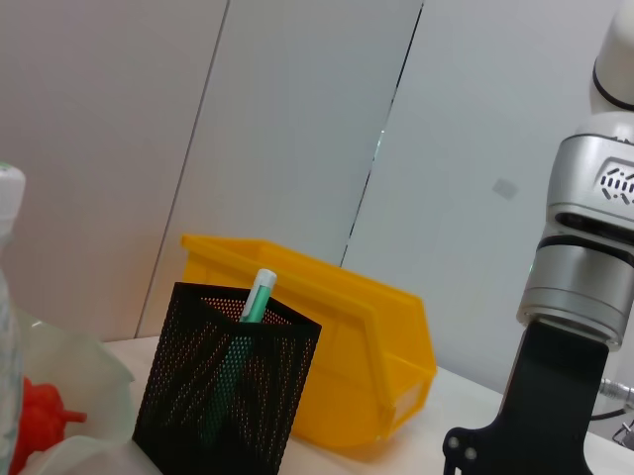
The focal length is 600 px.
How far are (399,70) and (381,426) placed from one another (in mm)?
611

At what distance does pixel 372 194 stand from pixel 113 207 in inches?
19.30

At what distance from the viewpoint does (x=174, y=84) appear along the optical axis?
534mm

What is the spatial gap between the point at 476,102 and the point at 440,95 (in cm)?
5.5

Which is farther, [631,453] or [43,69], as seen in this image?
[631,453]

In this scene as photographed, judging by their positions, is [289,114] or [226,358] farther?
[289,114]

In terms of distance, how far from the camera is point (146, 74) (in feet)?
1.652

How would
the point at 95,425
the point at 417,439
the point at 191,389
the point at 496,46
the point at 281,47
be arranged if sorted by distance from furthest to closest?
the point at 496,46
the point at 281,47
the point at 417,439
the point at 191,389
the point at 95,425

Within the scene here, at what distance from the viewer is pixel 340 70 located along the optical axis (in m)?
0.762

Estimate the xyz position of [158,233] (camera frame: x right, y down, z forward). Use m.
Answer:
(-0.144, -0.006, 0.576)

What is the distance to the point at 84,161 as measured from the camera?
48.0 cm

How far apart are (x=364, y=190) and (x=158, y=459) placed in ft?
2.030

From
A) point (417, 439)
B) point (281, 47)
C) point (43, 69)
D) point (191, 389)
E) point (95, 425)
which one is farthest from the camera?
point (281, 47)

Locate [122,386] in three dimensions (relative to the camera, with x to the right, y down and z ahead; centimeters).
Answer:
(-10.7, 8.4, 34.8)

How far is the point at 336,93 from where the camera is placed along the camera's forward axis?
30.34 inches

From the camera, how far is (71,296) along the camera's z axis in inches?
20.16

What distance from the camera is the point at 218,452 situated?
1.190ft

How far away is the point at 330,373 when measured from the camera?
0.464 m

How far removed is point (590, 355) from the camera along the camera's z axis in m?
0.344

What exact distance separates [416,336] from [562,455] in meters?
0.235

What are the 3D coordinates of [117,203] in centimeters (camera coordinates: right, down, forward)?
(-16.6, -3.2, 52.2)

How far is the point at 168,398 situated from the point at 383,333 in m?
0.252

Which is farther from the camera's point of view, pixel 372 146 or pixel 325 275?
pixel 372 146
